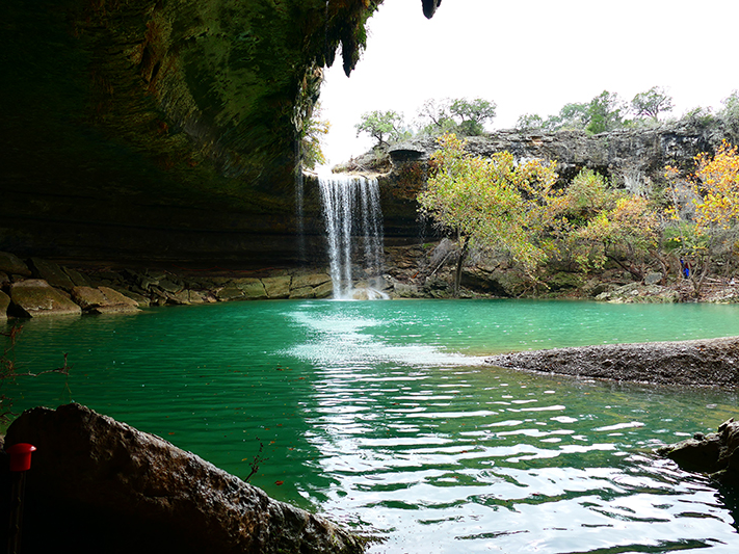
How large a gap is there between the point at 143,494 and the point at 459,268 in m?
26.8

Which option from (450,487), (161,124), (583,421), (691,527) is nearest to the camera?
(691,527)

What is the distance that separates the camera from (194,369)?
23.2 feet

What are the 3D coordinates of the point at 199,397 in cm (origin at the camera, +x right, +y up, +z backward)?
(-196, -139, -539)

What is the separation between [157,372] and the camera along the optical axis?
22.2 ft

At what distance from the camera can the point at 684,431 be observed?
4130 millimetres

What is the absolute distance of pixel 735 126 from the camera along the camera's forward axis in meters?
28.6

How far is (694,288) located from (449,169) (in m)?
14.2

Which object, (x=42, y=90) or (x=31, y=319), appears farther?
(x=31, y=319)

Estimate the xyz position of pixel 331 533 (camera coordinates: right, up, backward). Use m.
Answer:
(-0.18, -1.23, -2.23)

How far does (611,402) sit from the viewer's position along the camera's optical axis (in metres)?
5.05

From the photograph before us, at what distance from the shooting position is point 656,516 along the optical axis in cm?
264

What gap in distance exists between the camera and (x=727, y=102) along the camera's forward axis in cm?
3912

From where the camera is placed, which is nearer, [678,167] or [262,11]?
[262,11]

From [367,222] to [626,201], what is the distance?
49.7 ft

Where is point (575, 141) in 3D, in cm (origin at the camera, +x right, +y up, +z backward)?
(1375, 902, -3071)

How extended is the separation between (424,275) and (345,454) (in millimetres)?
27023

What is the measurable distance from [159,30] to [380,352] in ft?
25.1

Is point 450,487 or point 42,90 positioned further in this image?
point 42,90

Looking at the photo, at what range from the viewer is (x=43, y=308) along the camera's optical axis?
15.5m

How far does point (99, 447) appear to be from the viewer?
6.05ft

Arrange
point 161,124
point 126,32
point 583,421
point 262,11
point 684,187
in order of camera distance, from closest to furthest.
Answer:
point 583,421 → point 126,32 → point 262,11 → point 161,124 → point 684,187

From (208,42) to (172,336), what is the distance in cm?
679
